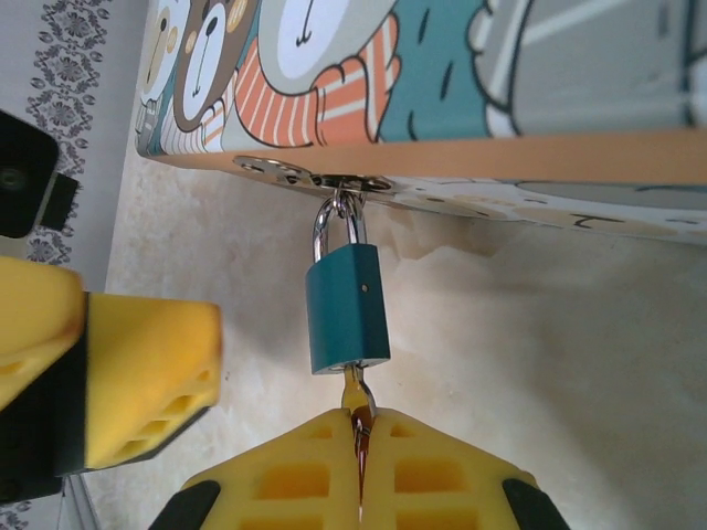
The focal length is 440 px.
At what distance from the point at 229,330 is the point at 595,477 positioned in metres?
0.192

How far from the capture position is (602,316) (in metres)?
0.094

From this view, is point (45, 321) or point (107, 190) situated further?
point (107, 190)

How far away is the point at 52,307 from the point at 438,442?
0.256ft

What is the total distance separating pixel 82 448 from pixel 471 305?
0.404 feet

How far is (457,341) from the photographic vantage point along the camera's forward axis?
0.404 feet

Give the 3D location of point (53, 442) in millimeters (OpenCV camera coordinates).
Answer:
(-96, 55, 138)

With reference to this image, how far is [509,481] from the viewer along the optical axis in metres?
0.063

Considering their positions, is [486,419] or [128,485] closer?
[486,419]

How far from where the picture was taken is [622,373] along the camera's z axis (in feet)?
0.296

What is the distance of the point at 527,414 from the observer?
4.12 inches

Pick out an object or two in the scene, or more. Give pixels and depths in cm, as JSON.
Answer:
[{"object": "key", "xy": [354, 392], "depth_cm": 9.0}, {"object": "padlock", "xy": [348, 309], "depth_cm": 8.9}]

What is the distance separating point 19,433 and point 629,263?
0.175 m

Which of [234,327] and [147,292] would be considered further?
[147,292]

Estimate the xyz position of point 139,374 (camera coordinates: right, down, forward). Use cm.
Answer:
(-6.1, 3.0, 12.4)

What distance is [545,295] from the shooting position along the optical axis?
0.105 m

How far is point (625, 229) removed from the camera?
0.082 meters

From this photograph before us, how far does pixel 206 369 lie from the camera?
0.124 metres
